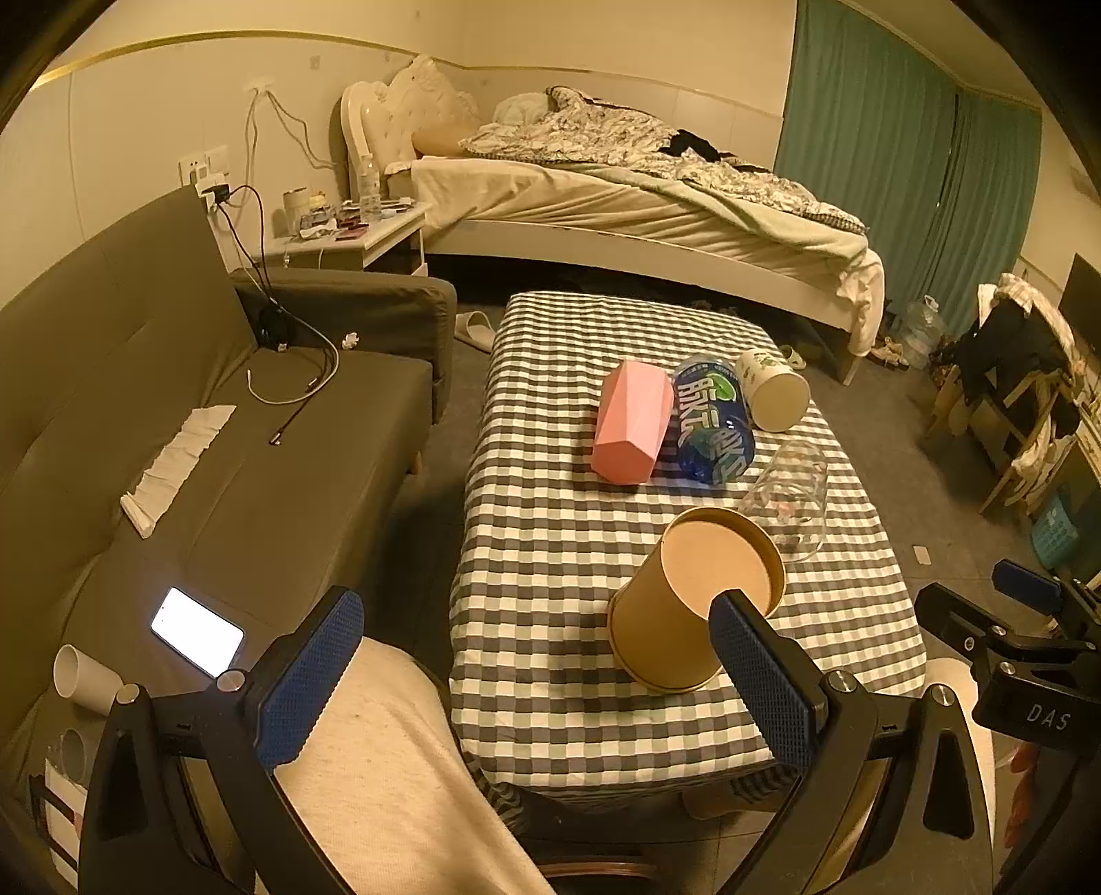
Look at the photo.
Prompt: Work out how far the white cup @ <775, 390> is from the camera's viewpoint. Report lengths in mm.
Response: 373 mm.

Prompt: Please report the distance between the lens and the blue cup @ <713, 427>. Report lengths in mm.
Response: Approximately 304 mm.

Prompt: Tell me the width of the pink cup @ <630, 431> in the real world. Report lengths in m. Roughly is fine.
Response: About 0.06 m.

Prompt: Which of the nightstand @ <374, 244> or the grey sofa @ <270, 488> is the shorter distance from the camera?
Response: Closer: the grey sofa

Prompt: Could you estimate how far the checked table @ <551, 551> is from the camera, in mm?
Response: About 295 mm.

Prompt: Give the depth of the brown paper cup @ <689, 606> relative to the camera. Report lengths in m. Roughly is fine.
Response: Close to 0.18 m.

